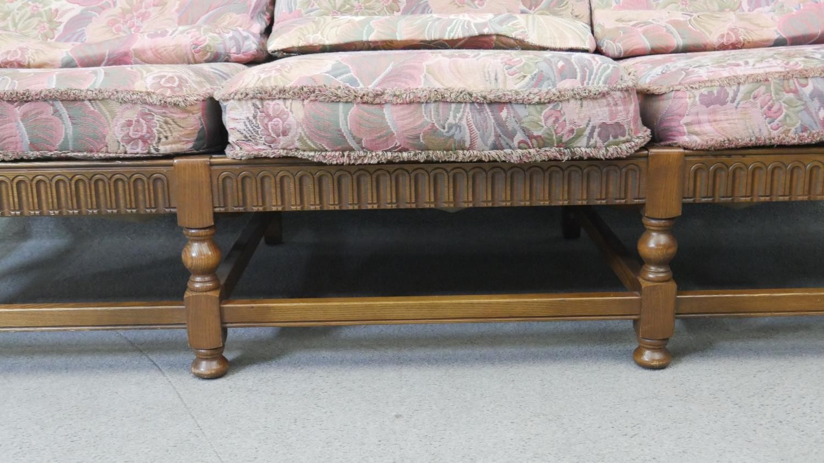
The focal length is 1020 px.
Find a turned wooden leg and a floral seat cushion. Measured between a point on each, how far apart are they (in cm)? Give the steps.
Turned wooden leg: pixel (659, 258), depth: about 141.3 cm
Floral seat cushion: pixel (434, 106), depth: about 131.8 cm
Difference in the image plane: about 37.1 cm
Depth difference = 141.3 - 131.8 = 9.5 cm
Total distance = sqrt(difference in the image plane^2 + depth difference^2) = sqrt(37.1^2 + 9.5^2) = 38.3 cm
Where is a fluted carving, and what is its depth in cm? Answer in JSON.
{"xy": [426, 185], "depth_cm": 138.0}
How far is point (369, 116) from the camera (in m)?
1.317
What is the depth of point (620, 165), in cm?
137.5
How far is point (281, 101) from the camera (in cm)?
132.6
